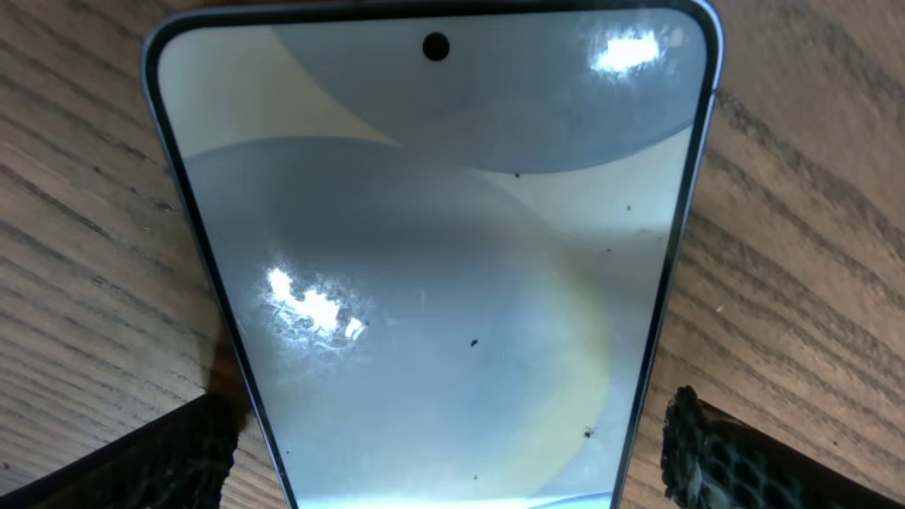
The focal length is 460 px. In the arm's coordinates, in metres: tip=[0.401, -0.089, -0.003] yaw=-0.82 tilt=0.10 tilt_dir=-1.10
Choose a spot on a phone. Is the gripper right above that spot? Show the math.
Phone: at (434, 153)
Going straight down, the gripper lands at: (449, 418)
Gap right in the picture: about -0.003 m
Gap up in the picture: about 0.057 m
Picture right, in the arm's axes = (cos(yaw), sin(yaw)) = (cos(-0.82), sin(-0.82)) = (0.682, -0.731)
Picture up, in the arm's axes = (-sin(yaw), cos(yaw)) = (0.731, 0.682)
Move = gap right * picture right + gap up * picture up = -0.003 * (0.682, -0.731) + 0.057 * (0.731, 0.682) = (0.040, 0.041) m
Target = tip + move = (0.401, -0.089) + (0.040, 0.041) = (0.441, -0.048) m
Length of the move = sqrt(0.040^2 + 0.041^2) = 0.057 m
Lined up (within 0.02 m)? 0.057 >= 0.02, so no
